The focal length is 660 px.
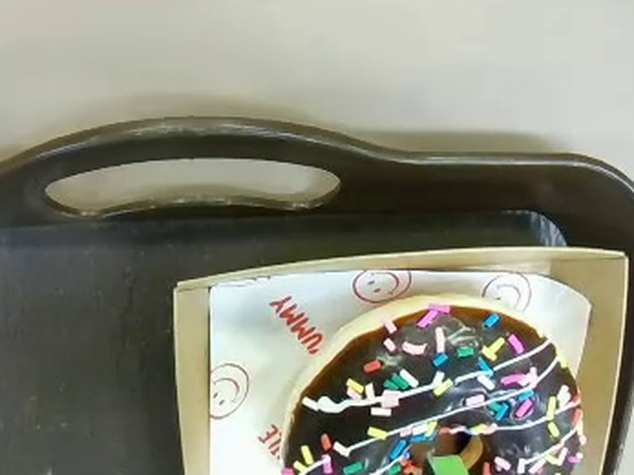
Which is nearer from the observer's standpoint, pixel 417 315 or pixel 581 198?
pixel 417 315

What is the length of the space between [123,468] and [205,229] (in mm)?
91

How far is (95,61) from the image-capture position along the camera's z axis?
188 mm

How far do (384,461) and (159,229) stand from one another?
96 millimetres

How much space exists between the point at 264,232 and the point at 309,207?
1.7cm

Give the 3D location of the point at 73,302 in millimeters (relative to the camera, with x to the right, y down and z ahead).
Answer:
(-77, 20, 200)

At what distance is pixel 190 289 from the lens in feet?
0.595

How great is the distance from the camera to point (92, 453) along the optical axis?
0.212 meters

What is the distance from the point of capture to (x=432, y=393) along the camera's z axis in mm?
174

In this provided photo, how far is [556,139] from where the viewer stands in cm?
21.0

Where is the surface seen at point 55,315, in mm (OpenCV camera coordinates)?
(-84, 25, 200)

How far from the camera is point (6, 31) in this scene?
0.597 feet

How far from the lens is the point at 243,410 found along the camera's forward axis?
0.196 metres

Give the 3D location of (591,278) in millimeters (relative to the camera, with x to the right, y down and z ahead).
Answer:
(82, 11, 186)

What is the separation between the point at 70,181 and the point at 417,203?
0.105 m

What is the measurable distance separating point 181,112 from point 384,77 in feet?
0.206

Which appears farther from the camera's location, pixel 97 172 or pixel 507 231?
pixel 507 231

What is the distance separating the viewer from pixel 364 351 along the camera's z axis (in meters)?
0.176

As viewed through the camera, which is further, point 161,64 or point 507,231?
point 507,231

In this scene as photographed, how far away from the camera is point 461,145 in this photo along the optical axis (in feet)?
0.678

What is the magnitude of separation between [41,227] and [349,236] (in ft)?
0.316
